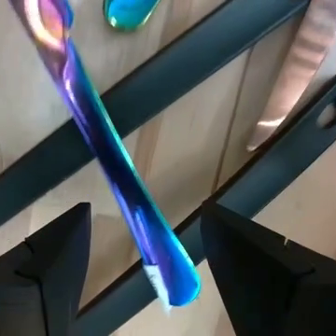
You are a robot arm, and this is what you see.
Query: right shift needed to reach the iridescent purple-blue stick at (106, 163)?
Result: no
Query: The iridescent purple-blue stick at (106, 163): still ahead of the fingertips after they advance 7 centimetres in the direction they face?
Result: no
